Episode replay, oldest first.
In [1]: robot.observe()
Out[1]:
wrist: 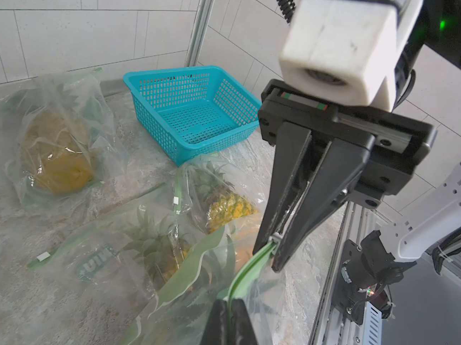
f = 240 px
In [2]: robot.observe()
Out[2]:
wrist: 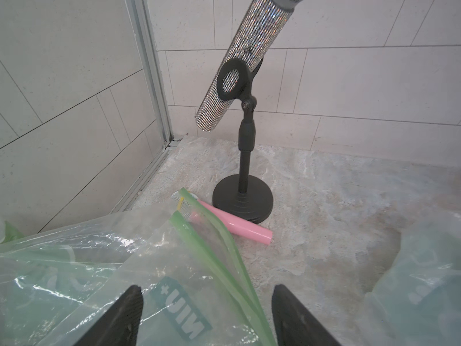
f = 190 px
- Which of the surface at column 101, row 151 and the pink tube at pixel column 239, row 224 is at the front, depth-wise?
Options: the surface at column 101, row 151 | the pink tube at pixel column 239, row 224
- the pink tube at pixel column 239, row 224
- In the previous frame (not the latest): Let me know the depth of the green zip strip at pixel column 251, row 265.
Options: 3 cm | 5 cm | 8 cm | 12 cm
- 12 cm
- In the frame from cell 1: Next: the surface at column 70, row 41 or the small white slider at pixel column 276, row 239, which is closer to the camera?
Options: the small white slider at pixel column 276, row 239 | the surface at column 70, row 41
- the small white slider at pixel column 276, row 239
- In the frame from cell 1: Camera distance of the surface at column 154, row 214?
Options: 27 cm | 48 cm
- 48 cm
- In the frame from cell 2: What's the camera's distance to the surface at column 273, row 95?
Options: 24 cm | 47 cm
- 47 cm
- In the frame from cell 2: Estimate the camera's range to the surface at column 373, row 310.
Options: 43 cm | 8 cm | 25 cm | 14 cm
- 25 cm
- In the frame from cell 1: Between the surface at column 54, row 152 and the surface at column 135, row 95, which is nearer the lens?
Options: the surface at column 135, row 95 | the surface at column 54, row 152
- the surface at column 54, row 152
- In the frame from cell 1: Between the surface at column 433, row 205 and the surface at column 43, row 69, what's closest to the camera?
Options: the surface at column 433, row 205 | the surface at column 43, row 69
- the surface at column 433, row 205
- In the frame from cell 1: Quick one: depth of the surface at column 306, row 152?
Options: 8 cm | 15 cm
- 15 cm
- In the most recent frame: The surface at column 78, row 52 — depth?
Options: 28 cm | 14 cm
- 28 cm
